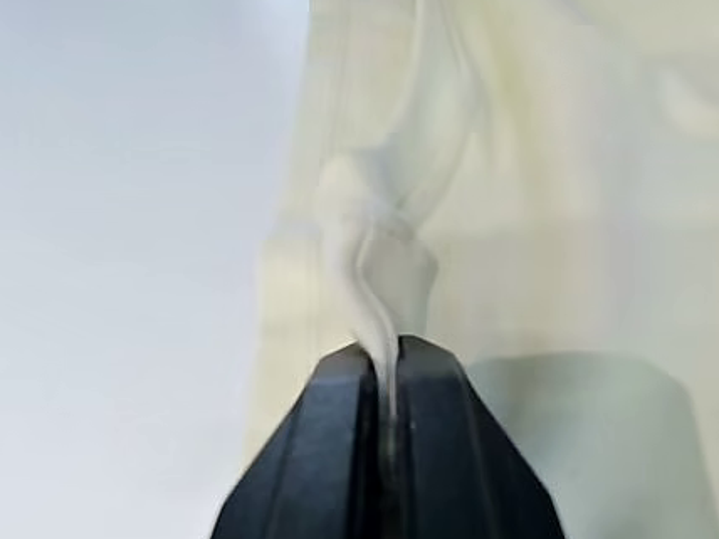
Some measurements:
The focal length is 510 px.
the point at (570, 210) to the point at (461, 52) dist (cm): 8.0
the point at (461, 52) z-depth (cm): 18.1
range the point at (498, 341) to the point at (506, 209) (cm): 4.4
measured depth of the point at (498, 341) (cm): 10.8
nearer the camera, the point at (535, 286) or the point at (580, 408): point at (580, 408)
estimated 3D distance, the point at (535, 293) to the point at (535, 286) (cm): 0.2
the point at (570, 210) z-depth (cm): 12.8
